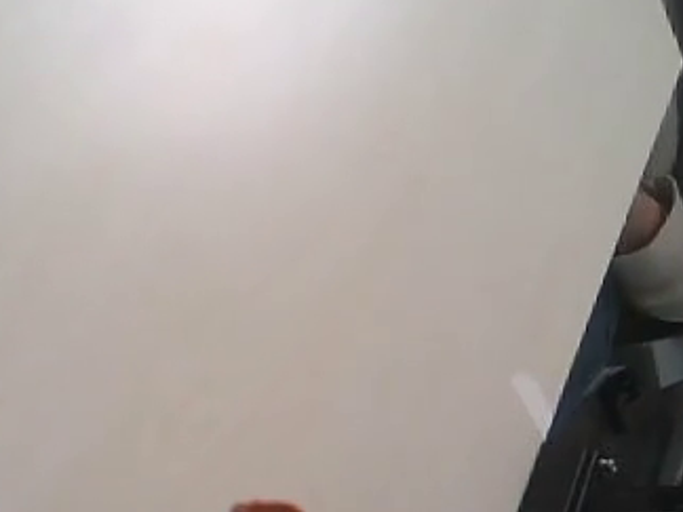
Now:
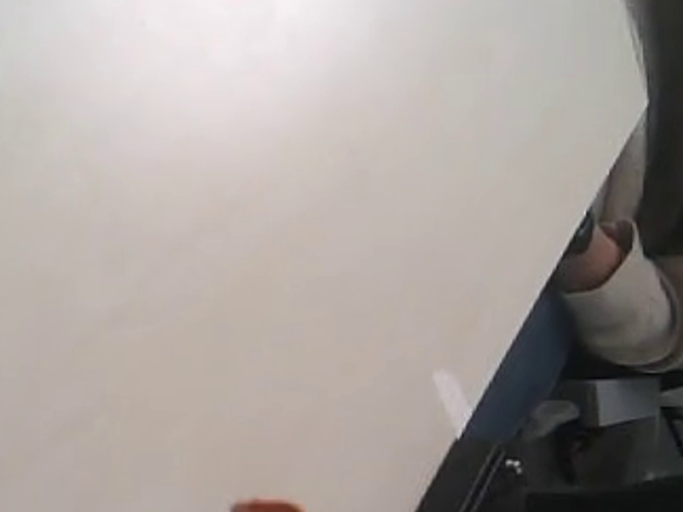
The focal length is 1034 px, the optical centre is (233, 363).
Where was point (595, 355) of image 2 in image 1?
[647, 314]
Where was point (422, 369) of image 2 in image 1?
[502, 377]
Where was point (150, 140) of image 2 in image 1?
[212, 193]
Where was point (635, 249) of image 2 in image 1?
[677, 204]
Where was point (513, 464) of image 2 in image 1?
[607, 463]
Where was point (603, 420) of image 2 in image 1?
[663, 382]
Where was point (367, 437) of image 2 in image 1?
[458, 458]
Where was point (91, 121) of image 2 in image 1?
[153, 184]
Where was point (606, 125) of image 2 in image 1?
[647, 90]
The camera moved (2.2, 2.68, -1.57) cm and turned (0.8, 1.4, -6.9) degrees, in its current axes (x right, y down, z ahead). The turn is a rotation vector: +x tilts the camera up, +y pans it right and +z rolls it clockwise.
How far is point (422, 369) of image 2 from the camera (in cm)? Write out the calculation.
In image 1: (502, 377)
Lens distortion: small
Corrected for the turn = (502, 377) rotated by (-0.8, -1.4, 6.9) degrees = (471, 422)
Disparity in y = 422 - 369 = 53 px
Pixels from centre = 422 - 363 = 59 px
Depth = (focal length * move down - pixels from centre * move ahead) / disparity = (1034 * 2.68 - 59 * (-1.57)) / 53 = (2771.12 - (-92.63)) / 53 = 2863.75 / 53 = 54.0 cm
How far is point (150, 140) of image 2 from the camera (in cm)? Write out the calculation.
In image 1: (212, 193)
Lens distortion: small
Corrected for the turn = (212, 193) rotated by (-0.8, -1.4, 6.9) degrees = (207, 205)
Disparity in y = 205 - 140 = 65 px
Pixels from centre = 205 - 363 = -158 px
Depth = (focal length * move down - pixels from centre * move ahead) / disparity = (1034 * 2.68 - (-158) * (-1.57)) / 65 = (2771.12 - 248.06) / 65 = 2523.06 / 65 = 38.8 cm
